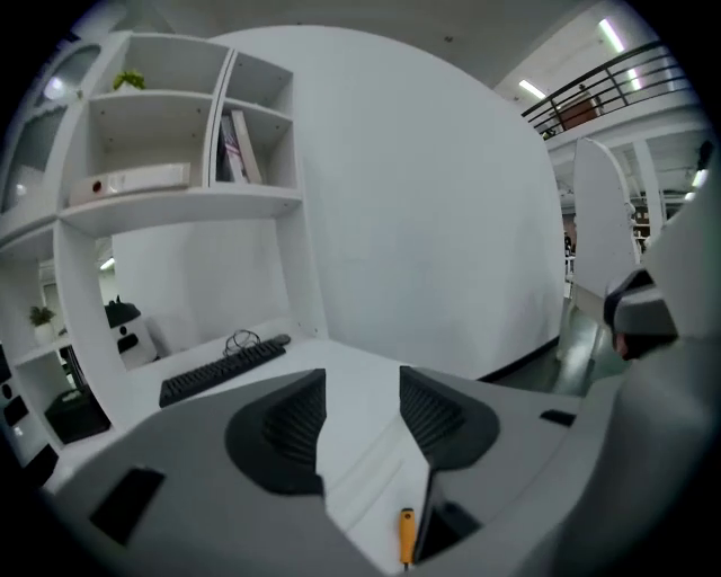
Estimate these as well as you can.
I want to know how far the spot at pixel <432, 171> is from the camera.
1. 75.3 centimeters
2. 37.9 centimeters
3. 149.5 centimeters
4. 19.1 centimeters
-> 1.
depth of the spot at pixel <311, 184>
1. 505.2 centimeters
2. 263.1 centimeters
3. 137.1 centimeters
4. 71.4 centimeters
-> 4.
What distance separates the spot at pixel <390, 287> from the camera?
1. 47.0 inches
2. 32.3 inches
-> 2.
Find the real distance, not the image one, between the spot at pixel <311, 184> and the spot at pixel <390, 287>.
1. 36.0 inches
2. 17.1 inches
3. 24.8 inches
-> 3.
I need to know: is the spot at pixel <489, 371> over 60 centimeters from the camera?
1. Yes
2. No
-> 1.
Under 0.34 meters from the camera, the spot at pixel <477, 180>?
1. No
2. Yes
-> 1.
